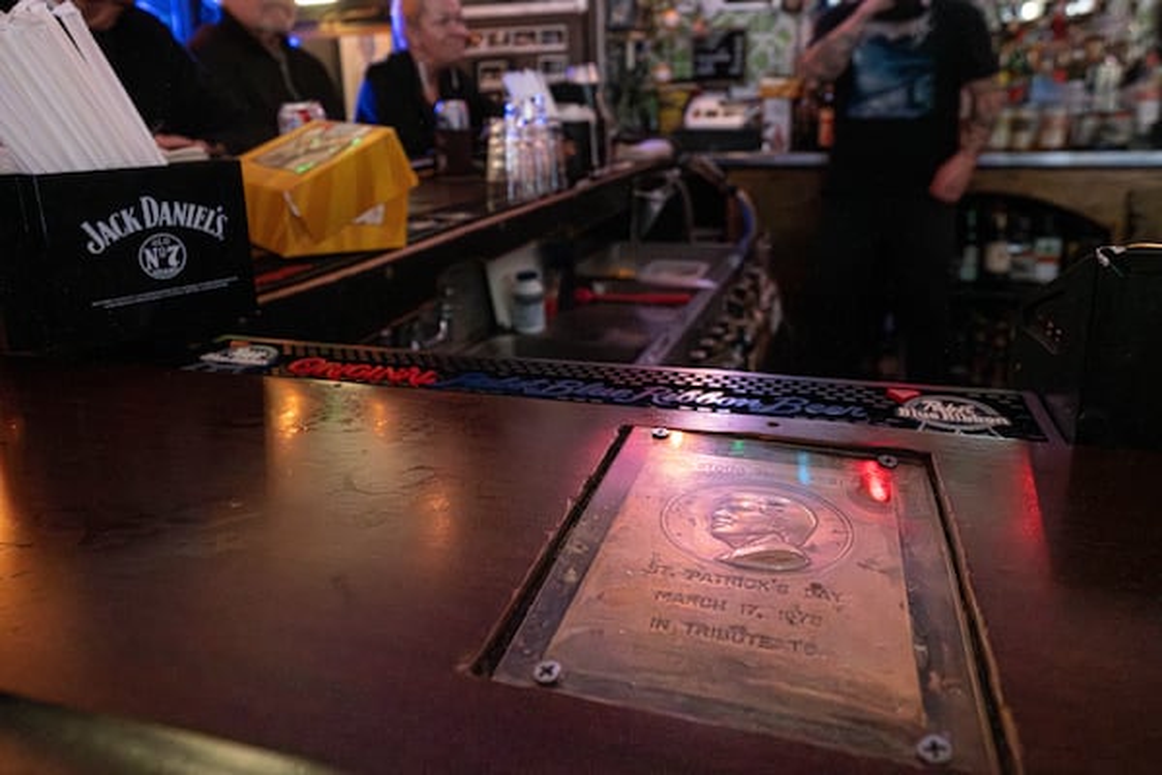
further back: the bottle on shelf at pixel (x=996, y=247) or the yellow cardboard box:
The bottle on shelf.
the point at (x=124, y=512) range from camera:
1.26m.
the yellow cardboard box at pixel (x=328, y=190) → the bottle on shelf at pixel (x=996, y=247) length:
3.05m.
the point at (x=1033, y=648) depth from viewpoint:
1.10m.
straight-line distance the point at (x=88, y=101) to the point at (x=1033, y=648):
1.13m.
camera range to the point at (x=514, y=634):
1.13m.
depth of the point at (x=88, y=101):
1.60m.
